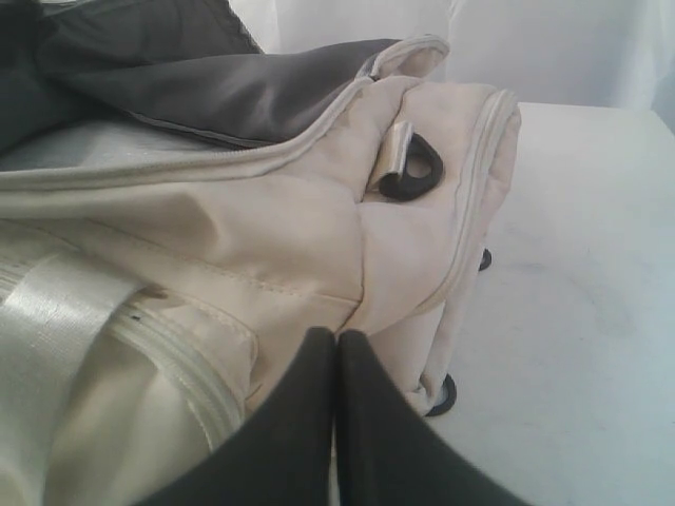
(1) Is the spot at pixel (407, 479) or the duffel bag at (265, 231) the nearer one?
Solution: spot at pixel (407, 479)
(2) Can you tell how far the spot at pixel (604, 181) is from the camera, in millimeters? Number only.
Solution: 511
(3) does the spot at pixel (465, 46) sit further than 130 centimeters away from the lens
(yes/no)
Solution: No
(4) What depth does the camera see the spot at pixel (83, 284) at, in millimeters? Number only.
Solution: 173
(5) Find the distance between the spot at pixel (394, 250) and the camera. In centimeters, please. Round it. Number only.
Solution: 19
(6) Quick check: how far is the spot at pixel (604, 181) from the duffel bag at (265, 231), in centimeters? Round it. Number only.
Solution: 44
